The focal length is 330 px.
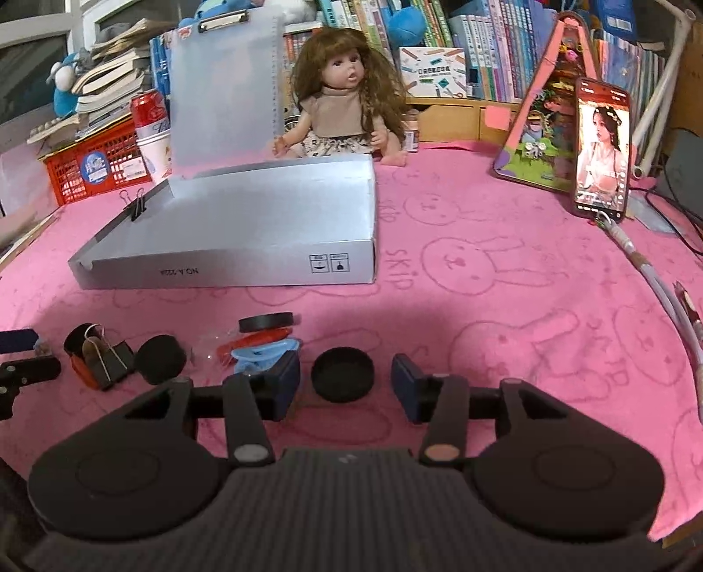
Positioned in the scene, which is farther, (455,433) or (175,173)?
(175,173)

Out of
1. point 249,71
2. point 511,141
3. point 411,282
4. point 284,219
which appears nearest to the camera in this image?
point 411,282

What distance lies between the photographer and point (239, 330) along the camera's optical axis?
196 mm

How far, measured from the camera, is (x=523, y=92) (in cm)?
49.7

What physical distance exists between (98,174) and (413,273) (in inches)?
29.14

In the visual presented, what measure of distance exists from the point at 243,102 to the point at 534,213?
474 mm

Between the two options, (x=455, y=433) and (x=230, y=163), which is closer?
(x=455, y=433)

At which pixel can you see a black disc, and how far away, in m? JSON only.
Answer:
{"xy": [266, 322], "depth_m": 0.186}

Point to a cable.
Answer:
(650, 273)

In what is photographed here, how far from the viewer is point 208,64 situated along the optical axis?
0.455 metres

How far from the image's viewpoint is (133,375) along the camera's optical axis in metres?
0.175

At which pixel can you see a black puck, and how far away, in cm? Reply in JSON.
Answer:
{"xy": [161, 359], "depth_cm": 17.3}

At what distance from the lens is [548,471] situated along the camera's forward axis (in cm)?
4.5

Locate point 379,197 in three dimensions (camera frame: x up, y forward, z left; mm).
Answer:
(94, 362, -35)

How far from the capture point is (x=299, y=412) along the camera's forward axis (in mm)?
156

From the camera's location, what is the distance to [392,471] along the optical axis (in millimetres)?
51

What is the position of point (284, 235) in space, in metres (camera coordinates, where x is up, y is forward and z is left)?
(0.042, 0.300, 0.060)

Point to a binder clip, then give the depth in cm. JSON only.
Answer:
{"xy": [107, 359], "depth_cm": 16.8}

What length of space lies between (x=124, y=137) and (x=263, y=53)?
1.122 feet

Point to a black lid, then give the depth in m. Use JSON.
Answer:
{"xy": [343, 380], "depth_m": 0.161}

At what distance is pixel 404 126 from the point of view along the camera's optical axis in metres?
0.475

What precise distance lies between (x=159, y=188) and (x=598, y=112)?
1.883 feet

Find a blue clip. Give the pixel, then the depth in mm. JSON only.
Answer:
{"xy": [263, 357], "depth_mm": 172}
